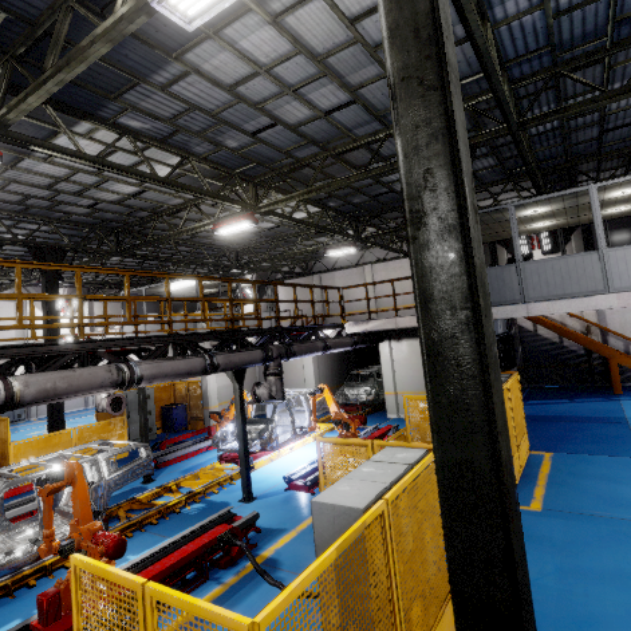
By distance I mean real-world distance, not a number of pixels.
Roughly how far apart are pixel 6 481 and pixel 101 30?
7600 millimetres

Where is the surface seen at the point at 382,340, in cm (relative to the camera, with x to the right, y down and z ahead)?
(261, 97, 1743)

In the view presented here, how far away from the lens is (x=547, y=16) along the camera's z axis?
7.68m

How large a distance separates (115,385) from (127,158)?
7081 millimetres

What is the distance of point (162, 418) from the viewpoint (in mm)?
19735

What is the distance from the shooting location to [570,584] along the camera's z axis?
6.56 m

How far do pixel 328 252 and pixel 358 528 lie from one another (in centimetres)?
1767

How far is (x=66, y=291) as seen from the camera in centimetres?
3053

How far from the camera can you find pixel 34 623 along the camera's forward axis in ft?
18.9

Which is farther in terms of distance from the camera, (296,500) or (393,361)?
(393,361)

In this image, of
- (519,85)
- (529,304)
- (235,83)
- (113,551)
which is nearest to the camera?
(113,551)

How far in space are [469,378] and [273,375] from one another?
8632 mm

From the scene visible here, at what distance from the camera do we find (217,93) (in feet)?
28.9

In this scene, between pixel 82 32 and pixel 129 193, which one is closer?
pixel 82 32

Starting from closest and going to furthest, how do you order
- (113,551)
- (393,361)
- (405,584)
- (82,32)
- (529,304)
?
(405,584)
(113,551)
(82,32)
(529,304)
(393,361)

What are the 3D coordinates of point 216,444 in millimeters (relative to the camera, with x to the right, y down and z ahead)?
(-3161, 4010, 13499)

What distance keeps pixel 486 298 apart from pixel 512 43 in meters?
7.93

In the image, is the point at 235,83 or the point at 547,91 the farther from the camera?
the point at 547,91

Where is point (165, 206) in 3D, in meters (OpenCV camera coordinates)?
(-5.71, -4.13, 15.69)

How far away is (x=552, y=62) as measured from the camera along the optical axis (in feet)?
30.1

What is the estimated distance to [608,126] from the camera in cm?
1314

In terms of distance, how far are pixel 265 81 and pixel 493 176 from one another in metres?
11.1

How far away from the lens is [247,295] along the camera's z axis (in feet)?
110
